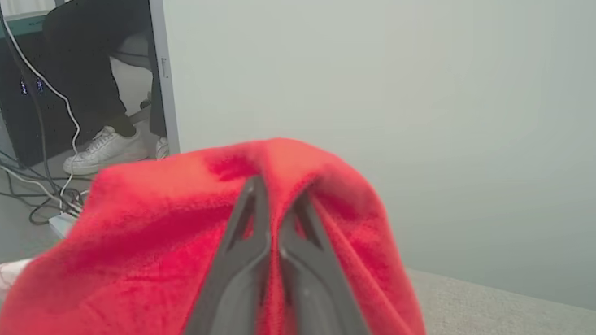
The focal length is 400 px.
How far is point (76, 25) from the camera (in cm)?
118.1
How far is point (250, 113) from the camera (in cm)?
71.1
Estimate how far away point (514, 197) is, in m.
0.606
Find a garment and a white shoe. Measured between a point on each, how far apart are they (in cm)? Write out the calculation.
Garment: pixel (105, 16), depth ~ 127.5 cm
White shoe: pixel (112, 148), depth ~ 136.2 cm
Offset in the image plane ~ 42.3 cm
Depth offset = 136.2 - 127.5 = 8.7 cm
Distance = sqrt(offset in the image plane**2 + depth offset**2) = sqrt(42.3**2 + 8.7**2) = 43.2 cm
